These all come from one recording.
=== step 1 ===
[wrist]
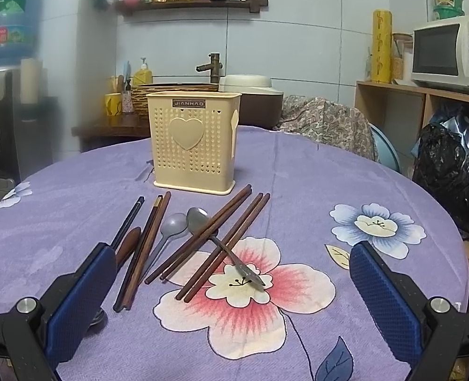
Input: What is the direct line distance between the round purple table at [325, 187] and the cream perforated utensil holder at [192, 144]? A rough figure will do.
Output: 238 millimetres
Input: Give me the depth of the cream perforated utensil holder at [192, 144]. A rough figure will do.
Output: 432 millimetres
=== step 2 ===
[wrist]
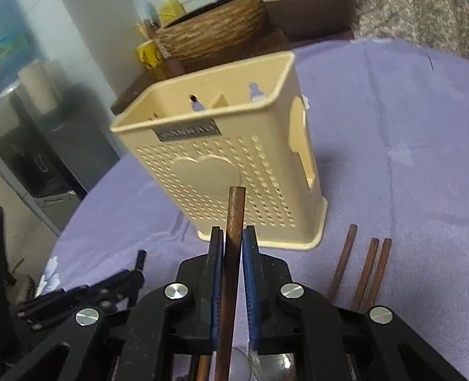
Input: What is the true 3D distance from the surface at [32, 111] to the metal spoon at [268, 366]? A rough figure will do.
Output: 941 millimetres
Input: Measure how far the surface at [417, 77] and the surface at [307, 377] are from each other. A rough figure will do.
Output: 440 millimetres
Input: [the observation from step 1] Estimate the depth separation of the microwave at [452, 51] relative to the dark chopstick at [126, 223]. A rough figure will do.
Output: 325 millimetres
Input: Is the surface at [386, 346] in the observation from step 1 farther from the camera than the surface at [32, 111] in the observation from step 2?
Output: no
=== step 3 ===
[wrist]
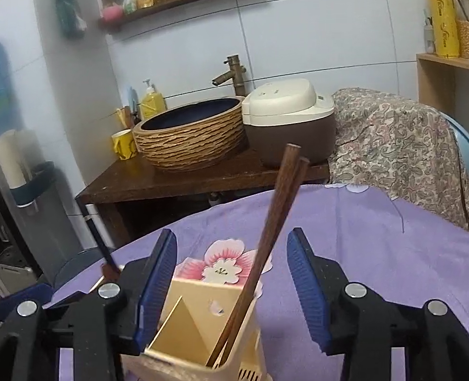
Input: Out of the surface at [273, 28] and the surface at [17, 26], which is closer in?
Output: the surface at [17, 26]
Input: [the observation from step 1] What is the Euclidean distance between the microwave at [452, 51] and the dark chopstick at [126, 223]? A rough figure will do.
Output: 1057 millimetres
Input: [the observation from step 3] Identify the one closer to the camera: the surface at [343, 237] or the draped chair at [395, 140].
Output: the surface at [343, 237]
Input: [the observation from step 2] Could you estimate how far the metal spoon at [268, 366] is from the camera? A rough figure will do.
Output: 181 millimetres
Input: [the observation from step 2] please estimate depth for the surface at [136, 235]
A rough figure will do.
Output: 351 millimetres
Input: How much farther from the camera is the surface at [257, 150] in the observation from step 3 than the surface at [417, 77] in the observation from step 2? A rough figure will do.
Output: 381 millimetres
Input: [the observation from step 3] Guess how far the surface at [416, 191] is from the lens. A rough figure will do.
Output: 673 millimetres
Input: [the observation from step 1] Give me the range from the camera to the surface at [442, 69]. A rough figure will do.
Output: 762 millimetres
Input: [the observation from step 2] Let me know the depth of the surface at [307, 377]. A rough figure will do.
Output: 51 millimetres
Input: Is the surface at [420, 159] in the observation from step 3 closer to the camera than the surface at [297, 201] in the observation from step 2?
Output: no
